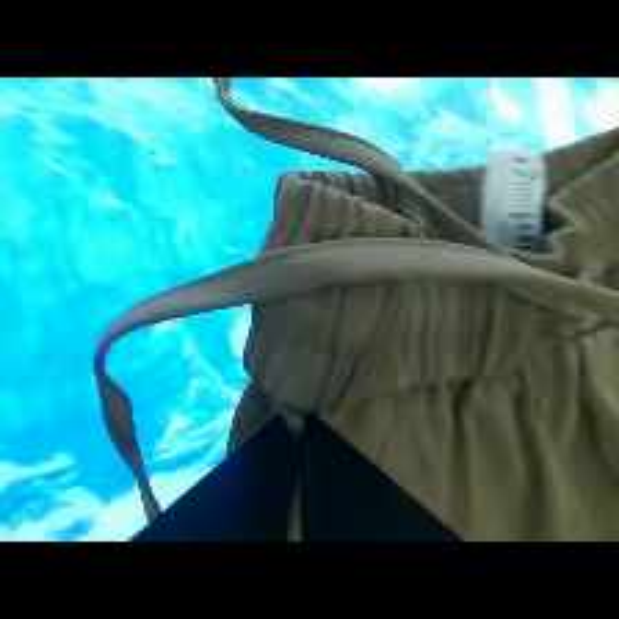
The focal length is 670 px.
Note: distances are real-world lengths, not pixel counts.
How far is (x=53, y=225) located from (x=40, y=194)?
0.047 ft

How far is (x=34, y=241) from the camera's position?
0.290 meters

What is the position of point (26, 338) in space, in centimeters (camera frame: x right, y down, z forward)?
(-11.4, 0.8, 28.7)

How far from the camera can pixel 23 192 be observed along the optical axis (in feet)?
0.951

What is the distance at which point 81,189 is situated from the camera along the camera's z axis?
0.299 m

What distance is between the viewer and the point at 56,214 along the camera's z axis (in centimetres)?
29.4

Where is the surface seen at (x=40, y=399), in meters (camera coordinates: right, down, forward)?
(-0.108, 0.035, 0.288)

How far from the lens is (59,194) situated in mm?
295

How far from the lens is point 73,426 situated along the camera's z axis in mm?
292

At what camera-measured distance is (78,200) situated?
298 mm

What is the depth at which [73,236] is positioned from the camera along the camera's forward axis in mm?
296

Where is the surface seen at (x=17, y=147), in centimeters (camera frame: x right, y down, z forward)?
(-11.9, -7.5, 29.0)

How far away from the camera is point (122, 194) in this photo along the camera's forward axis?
30.5cm

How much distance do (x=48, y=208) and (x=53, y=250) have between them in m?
0.019
